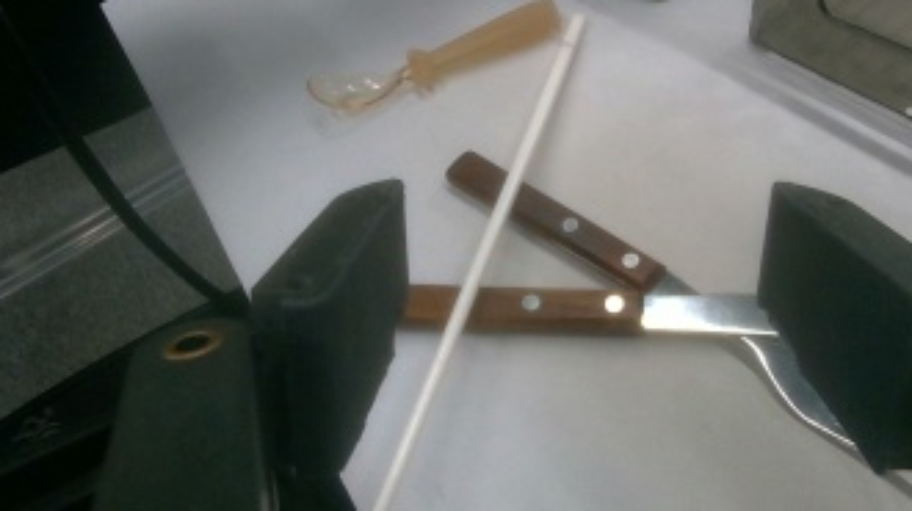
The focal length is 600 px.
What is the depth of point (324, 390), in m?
0.068
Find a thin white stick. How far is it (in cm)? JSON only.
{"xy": [462, 305], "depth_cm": 20.4}
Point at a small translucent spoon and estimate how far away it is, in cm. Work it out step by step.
Location: (523, 26)
Edges: (318, 101), (558, 19)
Apparent size = sqrt((558 - 318)^2 + (101 - 19)^2) = 254 px
Actual size ≈ 12.5 cm
Distance from the camera = focal length * actual size / apparent size = 600 * 12.5 / 254 = 29.5 cm
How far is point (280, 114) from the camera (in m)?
0.303
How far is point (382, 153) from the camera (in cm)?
27.3
